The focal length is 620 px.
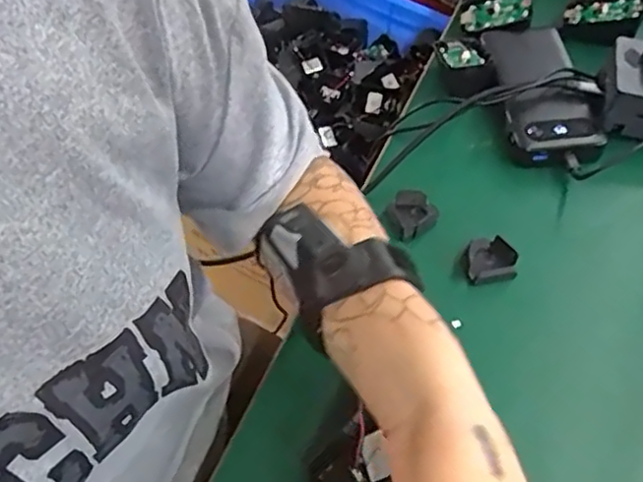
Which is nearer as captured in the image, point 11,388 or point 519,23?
point 11,388

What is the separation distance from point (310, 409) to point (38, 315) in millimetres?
221

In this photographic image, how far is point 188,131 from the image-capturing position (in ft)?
1.024

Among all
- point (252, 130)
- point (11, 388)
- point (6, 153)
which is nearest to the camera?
point (6, 153)

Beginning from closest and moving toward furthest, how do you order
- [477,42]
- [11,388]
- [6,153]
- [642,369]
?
[6,153] → [11,388] → [642,369] → [477,42]

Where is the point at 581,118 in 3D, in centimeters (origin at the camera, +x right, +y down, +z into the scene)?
(21.5, -10.2, 53.0)

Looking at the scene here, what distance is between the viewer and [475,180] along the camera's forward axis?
533 millimetres

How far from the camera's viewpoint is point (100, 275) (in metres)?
0.244

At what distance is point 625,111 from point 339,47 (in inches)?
21.57

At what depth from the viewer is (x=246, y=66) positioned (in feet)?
1.040

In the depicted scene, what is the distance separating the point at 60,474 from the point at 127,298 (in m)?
0.083

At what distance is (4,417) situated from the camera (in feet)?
0.751

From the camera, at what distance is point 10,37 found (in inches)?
7.99

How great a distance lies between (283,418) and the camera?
15.89 inches

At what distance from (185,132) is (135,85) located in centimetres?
5.9

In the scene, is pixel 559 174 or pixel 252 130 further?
pixel 559 174

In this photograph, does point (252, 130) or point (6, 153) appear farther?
point (252, 130)

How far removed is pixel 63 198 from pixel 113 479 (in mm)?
176

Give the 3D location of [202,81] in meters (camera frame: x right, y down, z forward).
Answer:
(-0.058, -0.078, 0.300)

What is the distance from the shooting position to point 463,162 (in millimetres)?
542

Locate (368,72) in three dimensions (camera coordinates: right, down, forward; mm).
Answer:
(69, -248, 919)

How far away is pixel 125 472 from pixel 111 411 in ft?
0.291

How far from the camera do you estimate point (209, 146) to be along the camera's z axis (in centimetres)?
33.1
